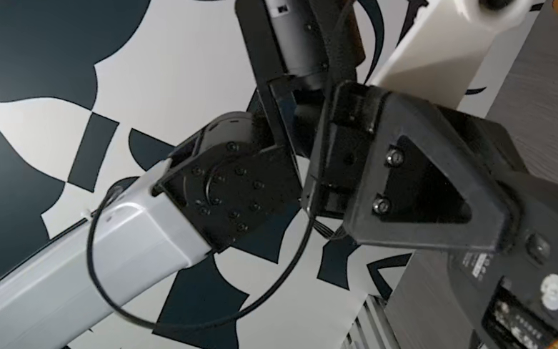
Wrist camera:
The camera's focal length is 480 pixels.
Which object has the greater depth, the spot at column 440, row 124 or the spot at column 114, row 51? the spot at column 114, row 51
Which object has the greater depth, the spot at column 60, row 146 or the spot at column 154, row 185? the spot at column 60, row 146
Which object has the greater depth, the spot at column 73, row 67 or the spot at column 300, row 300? the spot at column 300, row 300
